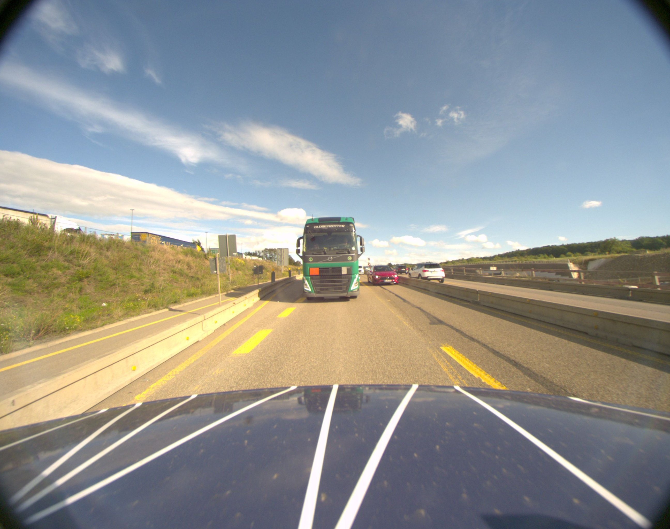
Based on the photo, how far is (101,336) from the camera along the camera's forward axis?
596 centimetres

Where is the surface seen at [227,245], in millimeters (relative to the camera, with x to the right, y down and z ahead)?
(-7884, -1562, 16984)

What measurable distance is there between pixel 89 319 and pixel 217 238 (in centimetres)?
1032

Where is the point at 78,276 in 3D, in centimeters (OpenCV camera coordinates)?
(-1138, 42, 1040)

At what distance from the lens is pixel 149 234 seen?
121ft

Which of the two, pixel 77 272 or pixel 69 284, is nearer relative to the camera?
pixel 69 284

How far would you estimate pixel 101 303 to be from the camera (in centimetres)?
993

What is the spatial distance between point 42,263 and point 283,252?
30242 millimetres

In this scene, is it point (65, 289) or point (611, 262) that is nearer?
point (65, 289)

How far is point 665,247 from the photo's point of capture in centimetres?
5086

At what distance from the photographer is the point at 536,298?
10.2 meters

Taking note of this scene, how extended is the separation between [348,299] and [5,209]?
34.9 meters

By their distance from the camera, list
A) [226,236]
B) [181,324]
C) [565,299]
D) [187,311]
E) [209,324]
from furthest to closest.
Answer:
[226,236]
[565,299]
[187,311]
[181,324]
[209,324]

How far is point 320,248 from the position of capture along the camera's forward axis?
11.7m

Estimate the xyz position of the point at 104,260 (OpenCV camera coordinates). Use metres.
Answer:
(-13.51, -0.40, 13.74)

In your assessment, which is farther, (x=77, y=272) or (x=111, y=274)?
(x=111, y=274)

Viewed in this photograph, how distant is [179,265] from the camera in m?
19.4

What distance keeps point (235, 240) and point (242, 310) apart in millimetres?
10120

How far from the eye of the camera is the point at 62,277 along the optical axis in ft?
33.5

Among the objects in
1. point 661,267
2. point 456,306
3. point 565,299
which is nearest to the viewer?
point 456,306

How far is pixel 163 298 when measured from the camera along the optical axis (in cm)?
1021

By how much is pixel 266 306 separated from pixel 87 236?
1283 centimetres

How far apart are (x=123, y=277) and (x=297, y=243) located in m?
10.9
